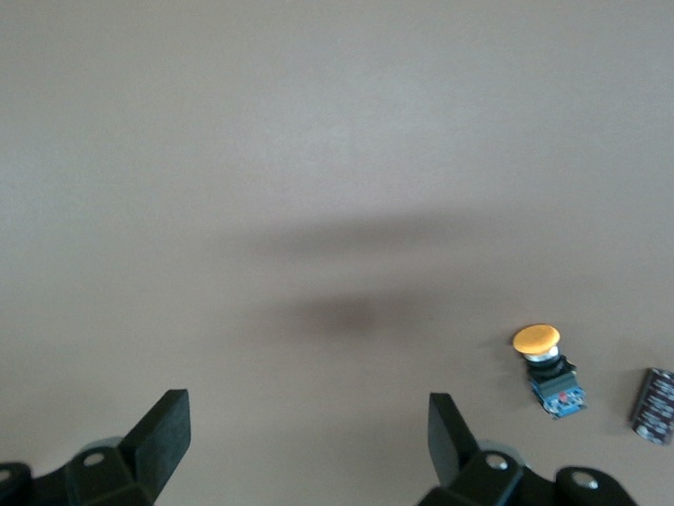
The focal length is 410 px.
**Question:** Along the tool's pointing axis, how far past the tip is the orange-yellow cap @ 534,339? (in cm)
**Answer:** 19.0 centimeters ahead.

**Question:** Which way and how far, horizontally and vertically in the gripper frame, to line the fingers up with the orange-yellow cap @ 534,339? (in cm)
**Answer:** You'd move 18.5 centimeters right and 3.8 centimeters down.

